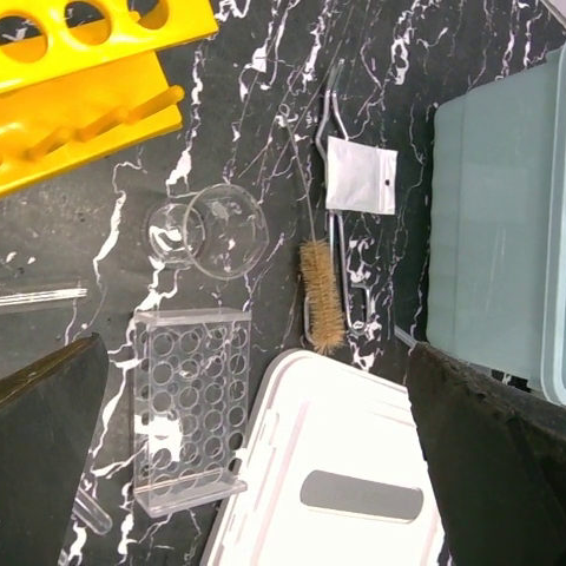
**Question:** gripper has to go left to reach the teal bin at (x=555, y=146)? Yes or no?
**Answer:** No

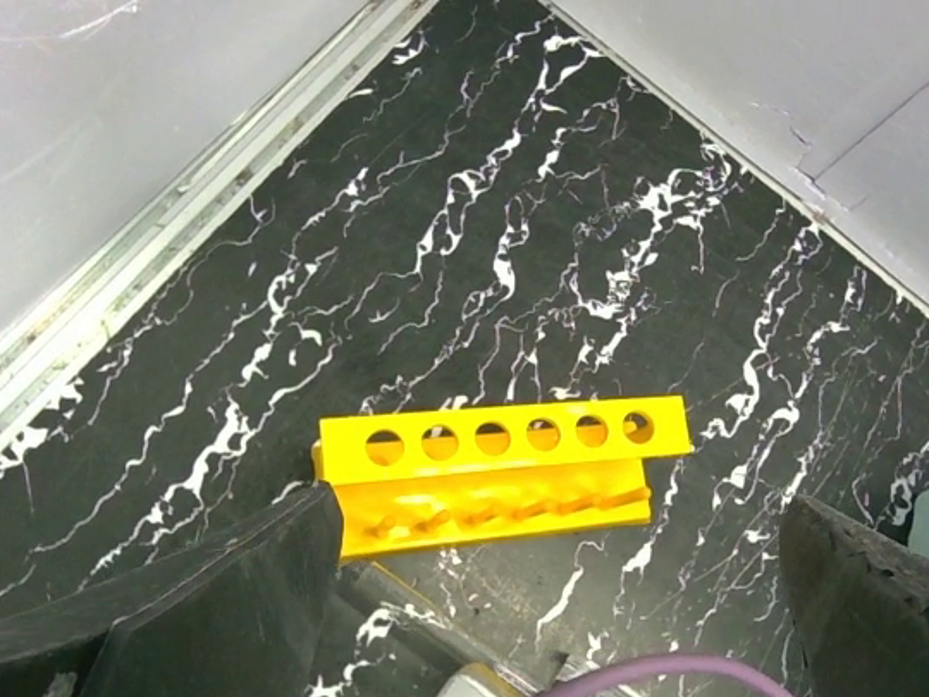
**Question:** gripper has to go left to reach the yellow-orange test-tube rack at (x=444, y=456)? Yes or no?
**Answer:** Yes

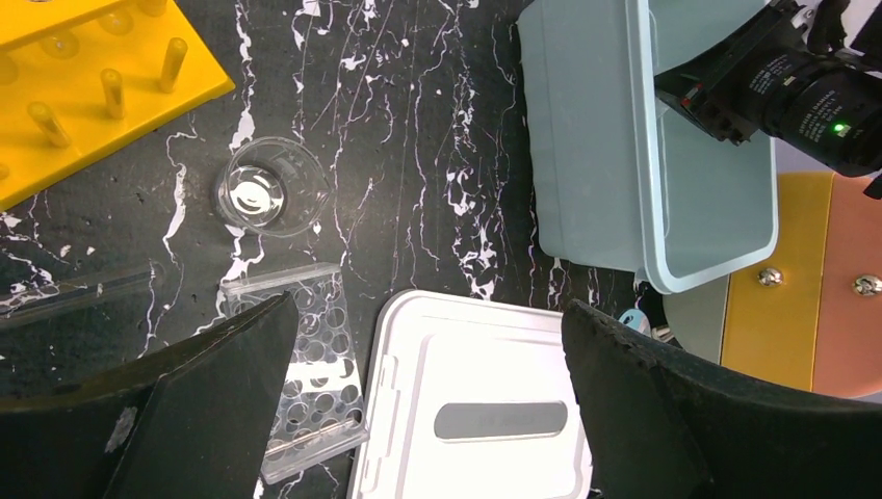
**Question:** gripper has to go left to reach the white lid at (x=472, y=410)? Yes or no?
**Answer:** No

